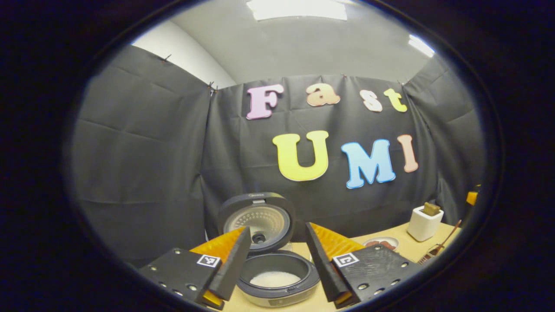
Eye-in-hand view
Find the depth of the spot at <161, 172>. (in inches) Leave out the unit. 23.1
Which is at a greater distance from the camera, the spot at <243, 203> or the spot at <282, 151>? spot at <282, 151>
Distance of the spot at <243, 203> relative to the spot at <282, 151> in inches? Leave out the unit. 22.3
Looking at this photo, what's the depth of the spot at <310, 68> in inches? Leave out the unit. 87.0
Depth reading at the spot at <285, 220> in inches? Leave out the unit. 14.6
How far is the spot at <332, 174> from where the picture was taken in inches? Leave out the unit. 29.9
